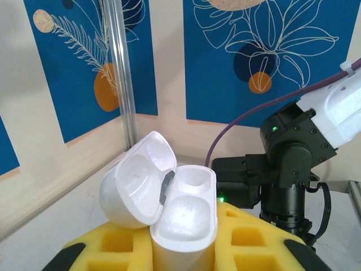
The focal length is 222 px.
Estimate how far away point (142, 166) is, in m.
0.081
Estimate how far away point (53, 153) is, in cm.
59.6
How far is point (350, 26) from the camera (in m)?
0.496
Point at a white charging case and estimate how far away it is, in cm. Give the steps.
Location: (183, 217)
Edges: (125, 156), (208, 247)
Apparent span = sqrt((208 - 125)**2 + (247 - 156)**2) = 123 px
Real span ~ 3.7 cm
Distance = focal length * real span / apparent span = 222 * 3.7 / 123 = 6.7 cm
